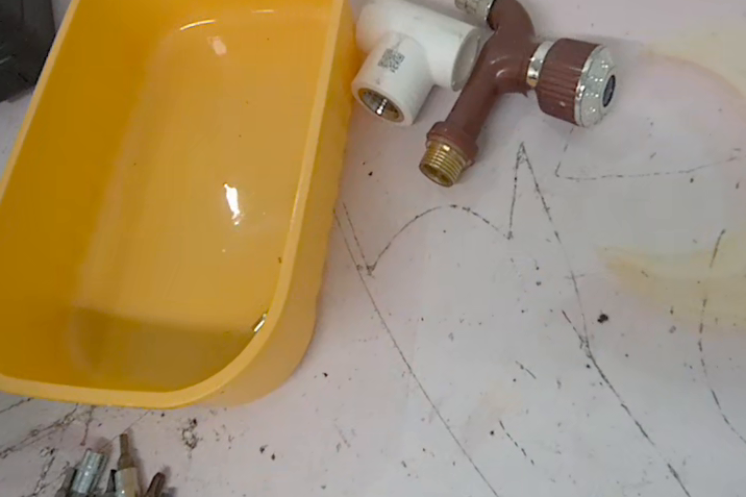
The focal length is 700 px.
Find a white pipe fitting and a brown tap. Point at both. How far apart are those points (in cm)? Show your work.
White pipe fitting: at (419, 45), depth ≈ 36.5 cm
Brown tap: at (565, 71), depth ≈ 33.5 cm
Difference across the image ≈ 7.1 cm
Depth difference = 36.5 - 33.5 = 3.0 cm
Total distance = √(difference across the image² + depth difference²) = √(7.1² + 3.0²) = 7.7 cm
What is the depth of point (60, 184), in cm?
37.3
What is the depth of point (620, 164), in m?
0.35
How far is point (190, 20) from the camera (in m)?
0.44
